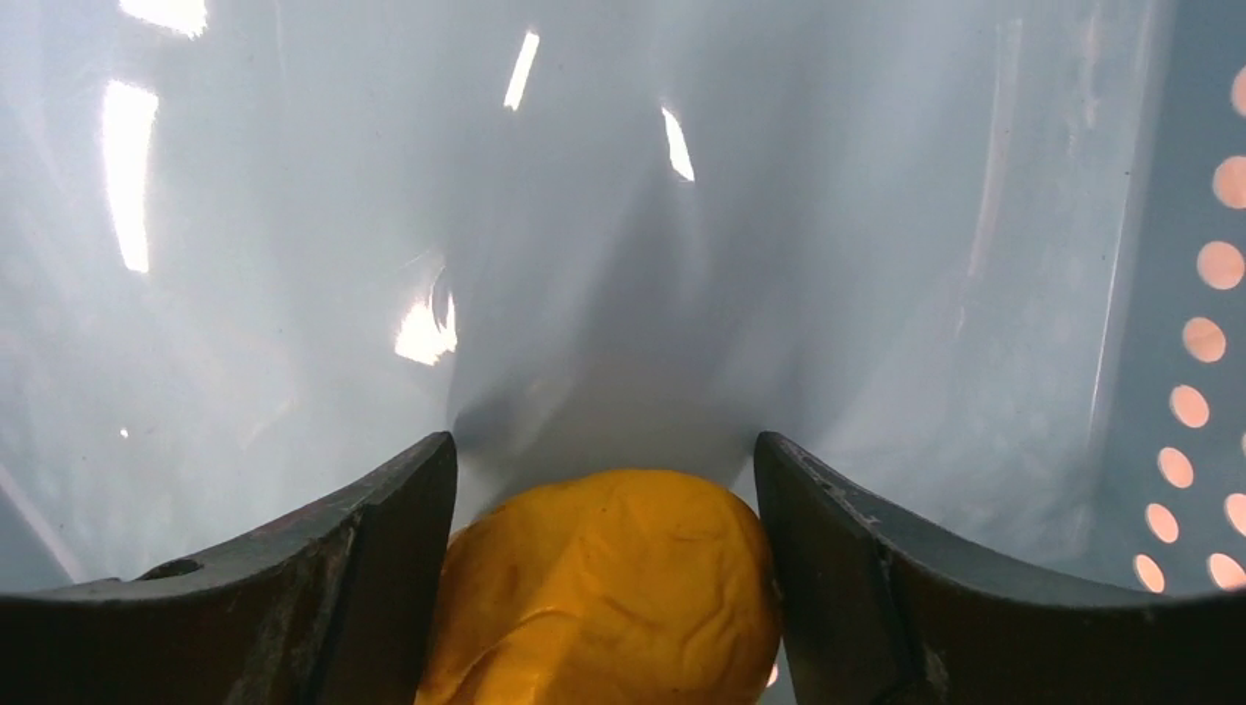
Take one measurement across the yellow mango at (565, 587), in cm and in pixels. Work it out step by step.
Actual size ≈ 6.4 cm
Edge pixels: (440, 587), (776, 587)
Size in pixels = 776 - 440 = 336 px
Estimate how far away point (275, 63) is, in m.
0.115
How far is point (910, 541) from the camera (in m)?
0.083
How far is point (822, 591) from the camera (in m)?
0.100
